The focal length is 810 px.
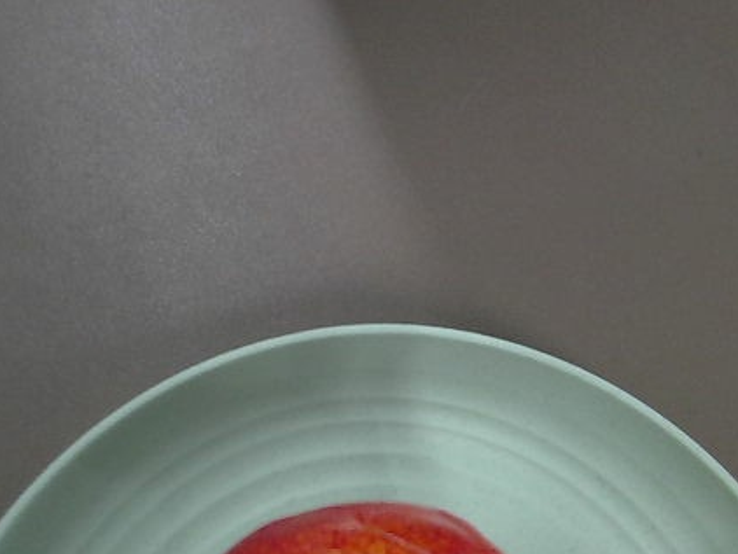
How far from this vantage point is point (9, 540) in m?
0.183

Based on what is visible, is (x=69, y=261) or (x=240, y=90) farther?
(x=240, y=90)

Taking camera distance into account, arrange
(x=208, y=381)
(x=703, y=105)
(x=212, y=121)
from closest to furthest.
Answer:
1. (x=208, y=381)
2. (x=212, y=121)
3. (x=703, y=105)

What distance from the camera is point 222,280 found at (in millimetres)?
235

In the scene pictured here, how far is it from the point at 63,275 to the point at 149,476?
0.067 metres

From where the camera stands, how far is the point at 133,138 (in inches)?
9.58

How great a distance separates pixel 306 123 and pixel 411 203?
0.042 metres

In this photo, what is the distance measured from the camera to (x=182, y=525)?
0.204 meters

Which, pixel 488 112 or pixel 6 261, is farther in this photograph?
pixel 488 112

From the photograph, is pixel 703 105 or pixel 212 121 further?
pixel 703 105

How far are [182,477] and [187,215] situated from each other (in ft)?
0.258

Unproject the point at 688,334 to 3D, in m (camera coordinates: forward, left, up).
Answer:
(0.253, -0.096, -0.018)

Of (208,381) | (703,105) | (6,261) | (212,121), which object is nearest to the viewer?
(208,381)

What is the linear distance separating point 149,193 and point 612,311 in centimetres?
14.4

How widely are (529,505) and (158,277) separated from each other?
0.122 metres

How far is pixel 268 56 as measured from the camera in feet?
0.849

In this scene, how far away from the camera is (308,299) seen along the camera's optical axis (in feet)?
0.777

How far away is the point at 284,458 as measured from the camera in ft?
0.703

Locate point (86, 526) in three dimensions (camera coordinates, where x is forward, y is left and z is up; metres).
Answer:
(0.193, 0.070, -0.062)

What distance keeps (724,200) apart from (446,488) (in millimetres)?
132

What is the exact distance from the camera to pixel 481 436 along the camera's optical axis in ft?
0.726

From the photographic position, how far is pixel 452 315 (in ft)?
0.795

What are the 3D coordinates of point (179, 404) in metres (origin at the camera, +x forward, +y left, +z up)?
(0.201, 0.048, -0.032)
